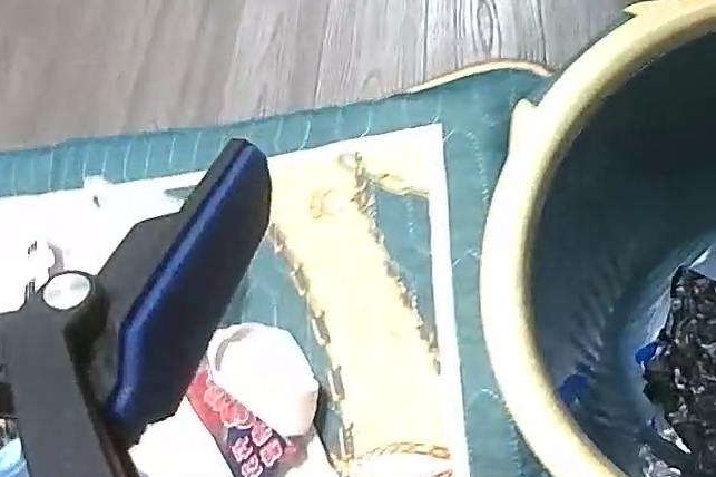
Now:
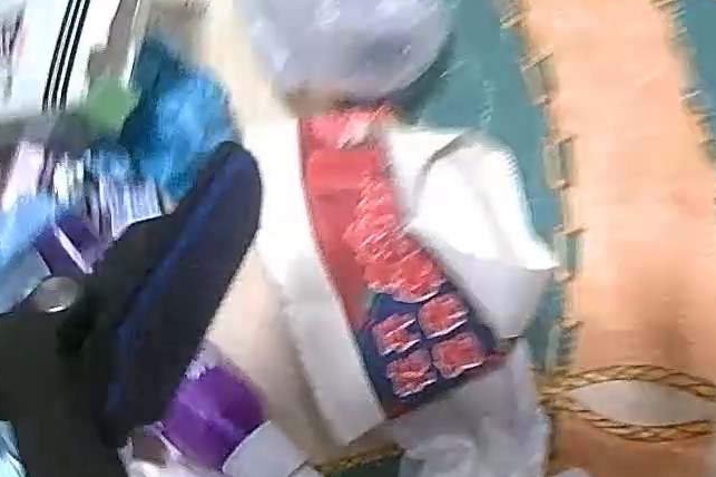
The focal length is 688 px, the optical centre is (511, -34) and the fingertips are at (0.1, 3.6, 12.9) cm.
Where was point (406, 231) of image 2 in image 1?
[228, 388]
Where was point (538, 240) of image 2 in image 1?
[316, 378]
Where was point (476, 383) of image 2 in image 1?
[295, 470]
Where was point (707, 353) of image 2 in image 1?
[433, 428]
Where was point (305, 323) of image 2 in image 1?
[198, 459]
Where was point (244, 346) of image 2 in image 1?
[168, 476]
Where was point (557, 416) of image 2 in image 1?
out of view
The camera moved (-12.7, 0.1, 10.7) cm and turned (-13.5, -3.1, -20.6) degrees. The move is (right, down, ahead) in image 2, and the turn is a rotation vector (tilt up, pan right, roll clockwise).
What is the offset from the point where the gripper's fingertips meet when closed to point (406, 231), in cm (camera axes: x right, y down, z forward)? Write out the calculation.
Same point in image 1: (228, 388)
Lens distortion: too large to triangulate
Depth by eye ≈ 17.3 cm
Right of the camera ≈ -2.8 cm
Down from the camera ≈ 7.1 cm
From the fingertips = (right, down, depth) − fingertips = (-2.8, 7.1, 17.3) − (0.1, 3.6, 12.9) = (-2.9, 3.5, 4.4) cm
Is that point where the fingertips would close? no
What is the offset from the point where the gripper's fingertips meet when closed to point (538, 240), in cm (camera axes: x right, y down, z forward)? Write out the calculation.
Same point in image 1: (316, 378)
Lens distortion: too large to triangulate
Depth by eye ≈ 18.7 cm
Right of the camera ≈ 0.8 cm
Down from the camera ≈ 7.9 cm
From the fingertips = (right, down, depth) − fingertips = (0.8, 7.9, 18.7) − (0.1, 3.6, 12.9) = (0.7, 4.3, 5.8) cm
Is that point where the fingertips would close? no
